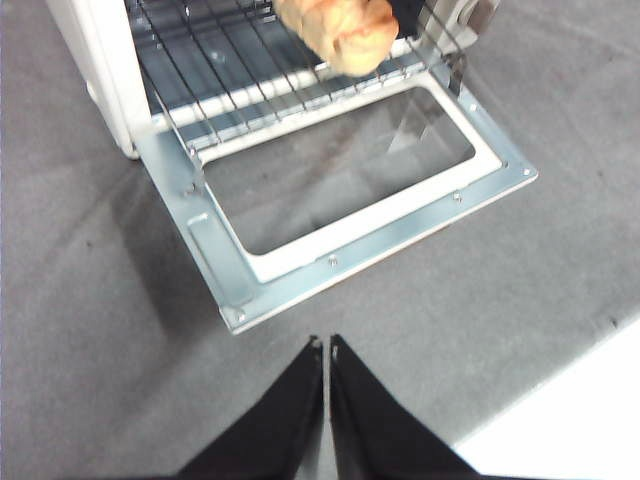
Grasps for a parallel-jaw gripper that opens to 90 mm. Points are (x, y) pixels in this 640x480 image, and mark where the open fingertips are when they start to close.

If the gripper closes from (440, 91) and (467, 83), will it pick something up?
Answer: Yes

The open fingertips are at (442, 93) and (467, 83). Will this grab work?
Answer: Yes

